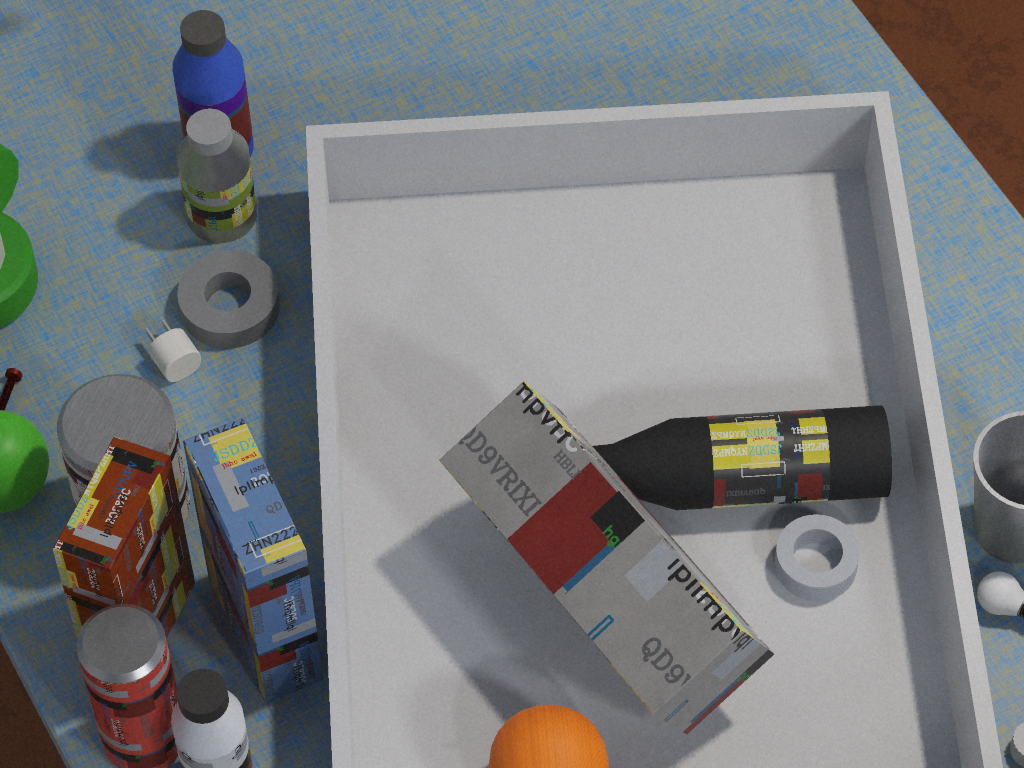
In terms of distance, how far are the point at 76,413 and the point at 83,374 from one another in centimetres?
14.9

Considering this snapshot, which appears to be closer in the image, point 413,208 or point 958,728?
point 958,728

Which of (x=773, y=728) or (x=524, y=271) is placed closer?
(x=773, y=728)

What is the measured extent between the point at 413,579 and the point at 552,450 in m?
0.151

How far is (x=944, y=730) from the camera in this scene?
192.7cm

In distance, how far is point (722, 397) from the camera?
2060mm

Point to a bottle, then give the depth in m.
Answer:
(216, 178), 2.073 m

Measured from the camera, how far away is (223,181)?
2.075m

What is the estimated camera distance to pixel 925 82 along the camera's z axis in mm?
3374

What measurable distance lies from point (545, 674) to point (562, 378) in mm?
223

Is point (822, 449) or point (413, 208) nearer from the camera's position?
point (822, 449)

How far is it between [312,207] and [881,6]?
59.43 inches

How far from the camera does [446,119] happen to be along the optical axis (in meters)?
2.096

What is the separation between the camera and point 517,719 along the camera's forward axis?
6.101 ft

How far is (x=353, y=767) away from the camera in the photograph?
188.1cm

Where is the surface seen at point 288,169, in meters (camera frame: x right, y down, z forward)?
(-0.158, -0.151, 2.167)

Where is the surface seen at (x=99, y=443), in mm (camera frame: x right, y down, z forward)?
(-258, 37, 1919)

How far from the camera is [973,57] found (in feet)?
11.128
